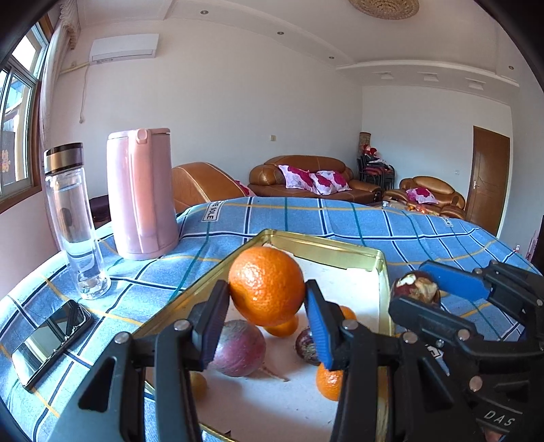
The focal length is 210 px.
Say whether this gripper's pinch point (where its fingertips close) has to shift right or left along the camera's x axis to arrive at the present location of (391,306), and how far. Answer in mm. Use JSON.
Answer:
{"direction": "right", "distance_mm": 69}

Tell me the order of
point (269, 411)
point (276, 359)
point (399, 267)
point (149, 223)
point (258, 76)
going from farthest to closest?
point (258, 76) → point (399, 267) → point (149, 223) → point (276, 359) → point (269, 411)

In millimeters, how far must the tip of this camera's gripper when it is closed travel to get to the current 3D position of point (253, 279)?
30

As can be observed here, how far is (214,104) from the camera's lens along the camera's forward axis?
213.2 cm

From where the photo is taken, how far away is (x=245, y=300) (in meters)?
0.104

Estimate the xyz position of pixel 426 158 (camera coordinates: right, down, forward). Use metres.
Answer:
(3.092, -1.418, 2.933)

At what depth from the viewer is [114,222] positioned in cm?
30.0

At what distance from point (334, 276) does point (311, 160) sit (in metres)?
3.016

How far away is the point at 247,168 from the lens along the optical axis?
106.89 inches

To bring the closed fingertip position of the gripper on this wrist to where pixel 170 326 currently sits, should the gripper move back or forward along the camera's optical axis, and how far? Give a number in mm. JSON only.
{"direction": "back", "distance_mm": 58}

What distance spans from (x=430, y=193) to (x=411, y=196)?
14.74 inches

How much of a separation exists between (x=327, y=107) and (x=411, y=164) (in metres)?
1.991

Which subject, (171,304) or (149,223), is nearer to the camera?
(171,304)

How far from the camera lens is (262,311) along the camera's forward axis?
0.100 meters

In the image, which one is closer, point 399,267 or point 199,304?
point 199,304

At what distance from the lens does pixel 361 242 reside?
37.7 cm

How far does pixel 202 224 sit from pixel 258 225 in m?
0.114

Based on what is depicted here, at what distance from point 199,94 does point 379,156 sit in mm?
3669

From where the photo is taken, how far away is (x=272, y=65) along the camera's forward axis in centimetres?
231.5

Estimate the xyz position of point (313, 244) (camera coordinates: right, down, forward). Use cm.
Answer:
(7.4, 2.0, 32.1)

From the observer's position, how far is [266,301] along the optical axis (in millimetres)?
100

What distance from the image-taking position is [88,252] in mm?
209

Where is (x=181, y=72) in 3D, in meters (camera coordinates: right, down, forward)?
(-0.977, -1.849, 1.732)

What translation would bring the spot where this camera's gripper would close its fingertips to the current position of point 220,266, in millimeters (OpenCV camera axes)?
(-54, 5, 108)

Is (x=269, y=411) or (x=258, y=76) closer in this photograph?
(x=269, y=411)

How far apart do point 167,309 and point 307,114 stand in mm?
3534

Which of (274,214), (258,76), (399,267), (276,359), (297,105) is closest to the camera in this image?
(276,359)
